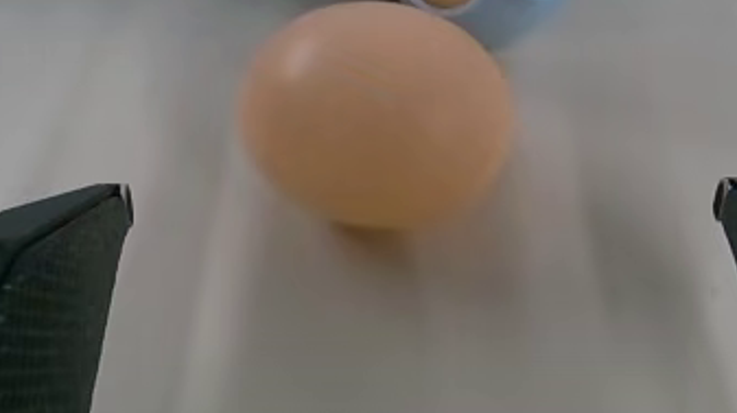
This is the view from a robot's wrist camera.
The corner egg is roughly 4.8 centimetres across.
